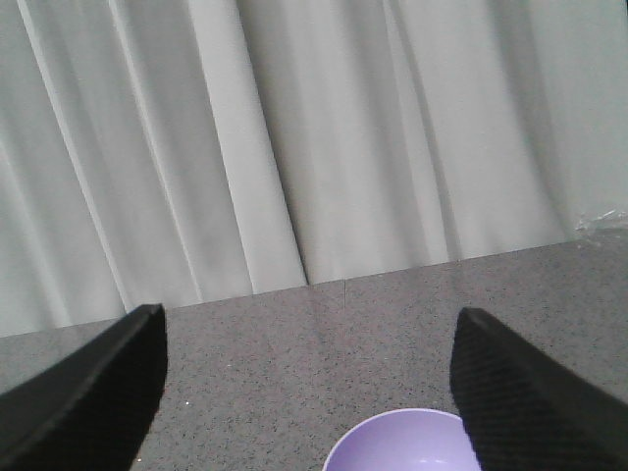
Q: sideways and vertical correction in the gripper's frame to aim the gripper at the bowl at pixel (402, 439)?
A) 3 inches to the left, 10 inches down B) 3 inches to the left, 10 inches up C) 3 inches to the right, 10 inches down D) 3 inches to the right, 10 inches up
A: C)
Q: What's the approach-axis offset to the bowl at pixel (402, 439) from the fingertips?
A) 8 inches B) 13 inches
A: A)
